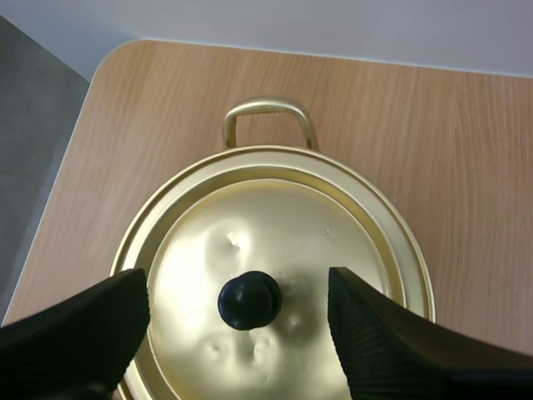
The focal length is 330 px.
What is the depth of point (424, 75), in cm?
25.7
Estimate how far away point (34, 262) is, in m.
0.279
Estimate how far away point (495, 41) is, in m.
0.220
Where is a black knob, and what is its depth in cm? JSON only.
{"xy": [249, 301], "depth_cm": 14.3}
